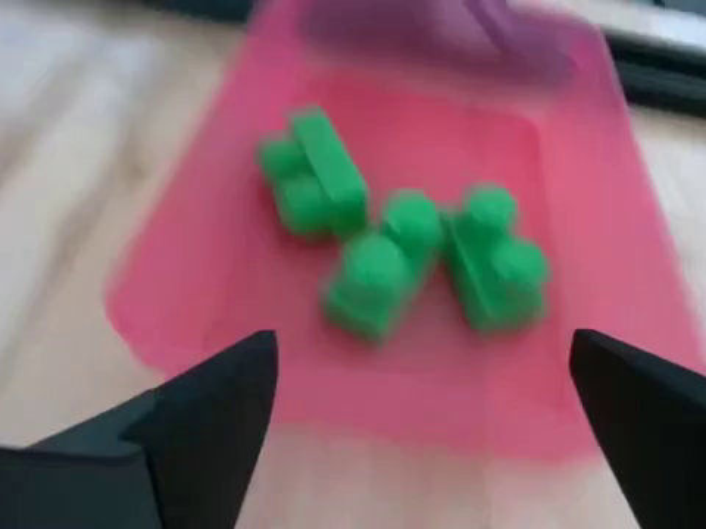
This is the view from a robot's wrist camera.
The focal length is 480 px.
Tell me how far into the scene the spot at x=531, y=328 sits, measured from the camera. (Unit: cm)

22.1 cm.

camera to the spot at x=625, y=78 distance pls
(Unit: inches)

13.1 in.

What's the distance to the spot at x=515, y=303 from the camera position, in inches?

7.8 in.

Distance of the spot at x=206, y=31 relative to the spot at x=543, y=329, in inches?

11.3 in.

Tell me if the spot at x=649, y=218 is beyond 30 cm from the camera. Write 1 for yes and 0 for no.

0

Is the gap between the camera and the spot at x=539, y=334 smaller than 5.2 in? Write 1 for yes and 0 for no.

0

